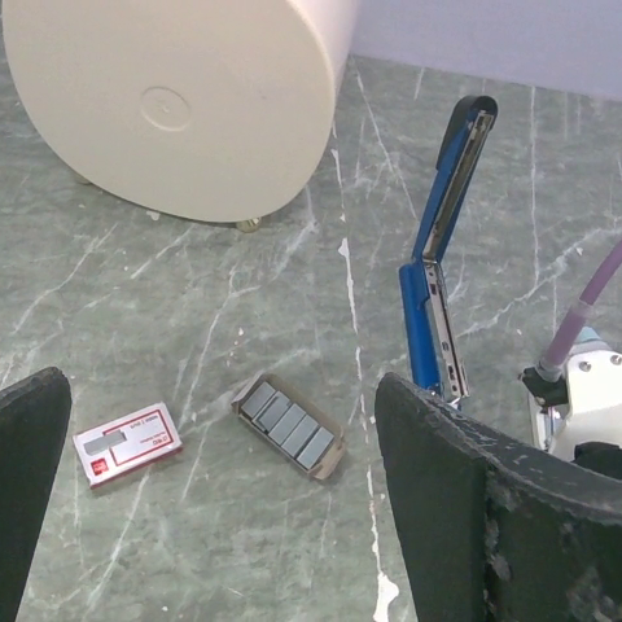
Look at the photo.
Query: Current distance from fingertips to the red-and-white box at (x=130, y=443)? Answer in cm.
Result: 26.2 centimeters
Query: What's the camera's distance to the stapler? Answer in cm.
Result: 49.6 centimeters
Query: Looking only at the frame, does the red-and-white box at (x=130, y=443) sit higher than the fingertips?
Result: no
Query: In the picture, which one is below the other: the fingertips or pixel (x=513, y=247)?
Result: the fingertips
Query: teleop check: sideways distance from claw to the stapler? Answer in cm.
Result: 18.1 centimeters to the right
